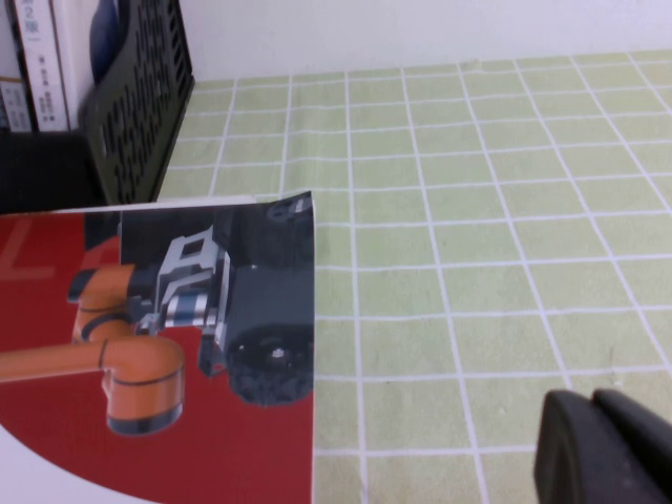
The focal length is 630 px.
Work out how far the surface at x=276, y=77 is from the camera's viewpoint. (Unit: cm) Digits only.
54.0
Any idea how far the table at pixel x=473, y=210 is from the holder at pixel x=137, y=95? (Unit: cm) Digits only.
21.6
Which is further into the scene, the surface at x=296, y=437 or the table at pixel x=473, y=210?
table at pixel x=473, y=210
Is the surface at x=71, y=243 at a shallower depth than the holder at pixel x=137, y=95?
Yes
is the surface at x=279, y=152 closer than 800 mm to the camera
Yes
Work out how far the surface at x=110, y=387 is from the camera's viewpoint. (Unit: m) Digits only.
0.240
